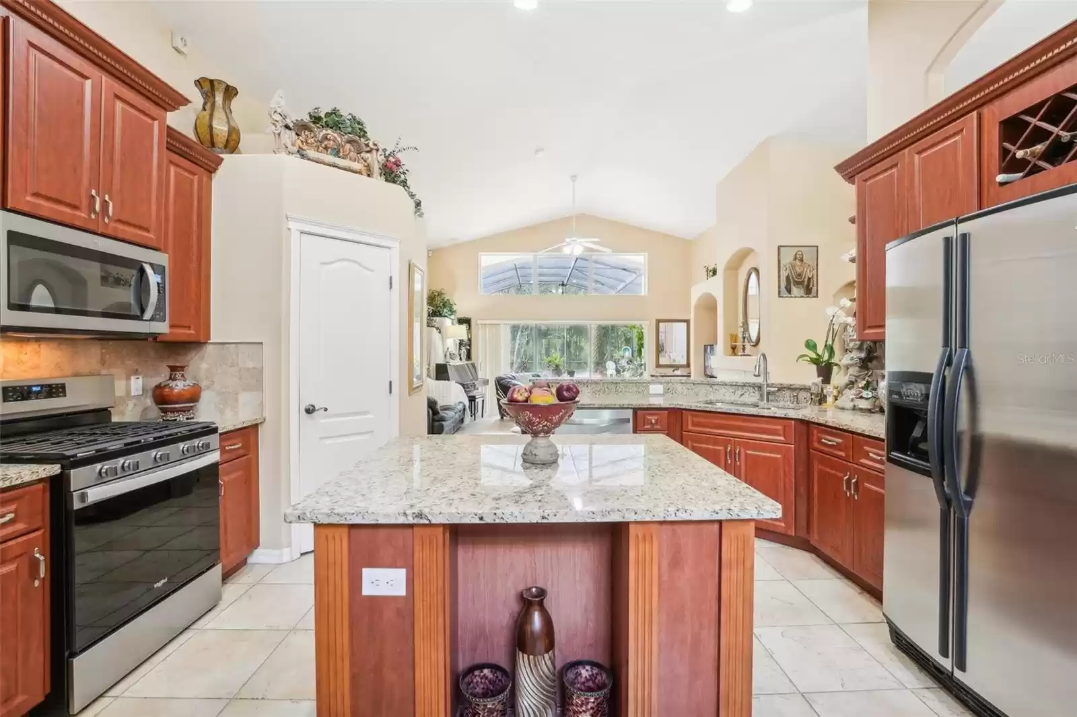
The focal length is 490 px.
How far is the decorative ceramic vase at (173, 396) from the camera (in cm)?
276.6
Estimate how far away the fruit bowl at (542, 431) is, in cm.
163.0
